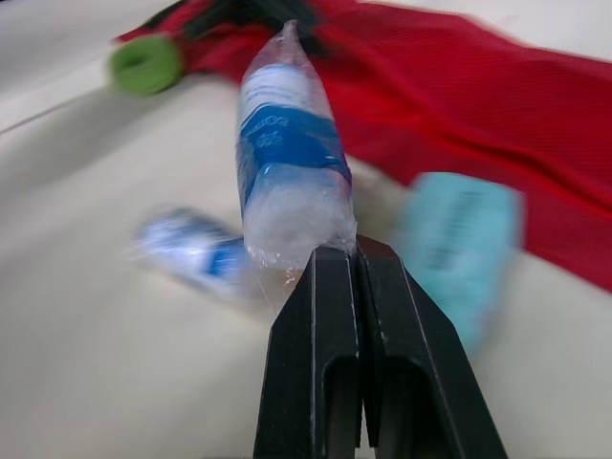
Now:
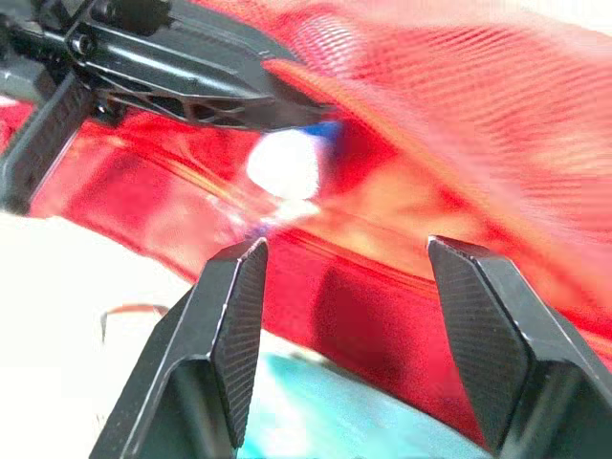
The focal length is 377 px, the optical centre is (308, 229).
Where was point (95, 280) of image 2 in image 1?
[232, 123]
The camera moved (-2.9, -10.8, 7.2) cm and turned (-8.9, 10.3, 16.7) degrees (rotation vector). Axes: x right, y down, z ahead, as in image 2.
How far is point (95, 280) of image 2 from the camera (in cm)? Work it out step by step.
In image 1: (232, 123)
Lens distortion: small
Corrected for the turn = (232, 123) rotated by (8.9, -10.3, -16.7) degrees = (112, 89)
Parallax in y = 89 - 280 = -191 px
Pixels from centre = 89 - 229 = -140 px
Depth = (focal length * move down - pixels from centre * move ahead) / parallax = (377 * (-10.8) - (-140) * 7.2) / (-191) = (-4071.6 - (-1008)) / (-191) = -3063.6 / (-191) = 16.0 cm
